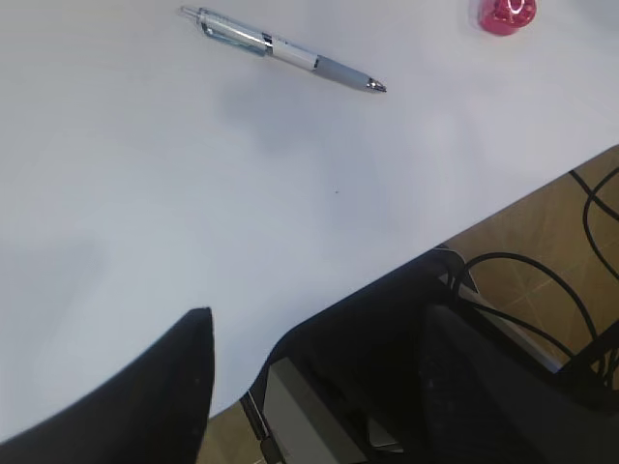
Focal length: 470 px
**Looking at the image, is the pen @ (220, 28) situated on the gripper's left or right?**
left

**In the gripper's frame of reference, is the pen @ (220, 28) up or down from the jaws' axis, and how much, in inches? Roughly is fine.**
3 up

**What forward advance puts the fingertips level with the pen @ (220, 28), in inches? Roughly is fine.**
10

